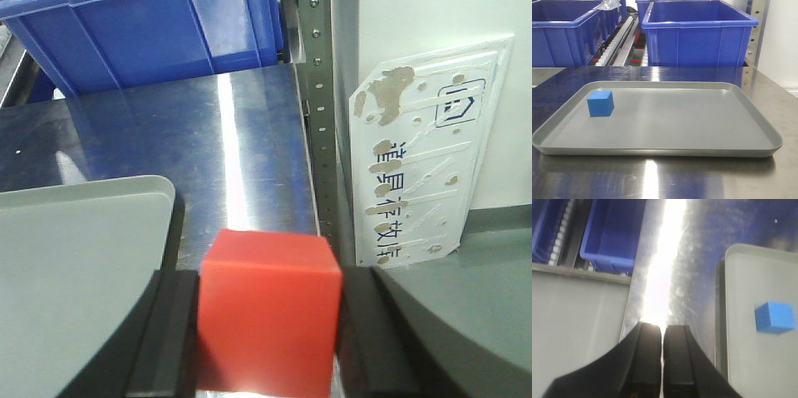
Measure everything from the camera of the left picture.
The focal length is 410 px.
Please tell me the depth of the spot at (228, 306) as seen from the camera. 9.7 cm
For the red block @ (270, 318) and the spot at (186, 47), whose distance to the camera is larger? The spot at (186, 47)
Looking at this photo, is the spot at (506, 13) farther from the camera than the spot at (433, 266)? No
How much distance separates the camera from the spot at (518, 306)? 104.1 cm
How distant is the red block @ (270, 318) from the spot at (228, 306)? 1.0 cm
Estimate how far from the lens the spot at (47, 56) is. 52.9 cm
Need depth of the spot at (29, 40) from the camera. 50.9 cm
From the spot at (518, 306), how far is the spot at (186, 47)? 101.5 cm
